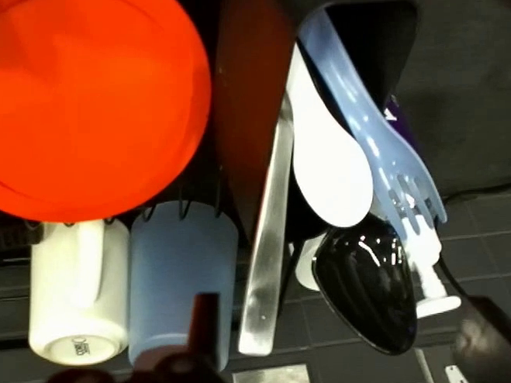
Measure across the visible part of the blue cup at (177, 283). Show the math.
Actual size ≈ 7.7 cm
Opposite edges: (129, 281), (233, 287)
Apparent size = √((233 − 129)² + (287 − 281)²) = 104 px
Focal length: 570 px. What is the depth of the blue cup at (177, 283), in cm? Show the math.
Depth = focal length × actual size / apparent size = 570 × 7.7 / 104 = 42.2 cm
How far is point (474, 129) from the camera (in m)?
0.502
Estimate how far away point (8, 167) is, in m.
0.327
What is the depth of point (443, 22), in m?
0.407
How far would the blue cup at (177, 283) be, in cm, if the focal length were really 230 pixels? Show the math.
Depth = focal length × actual size / apparent size = 230 × 7.7 / 104 = 17.0 cm
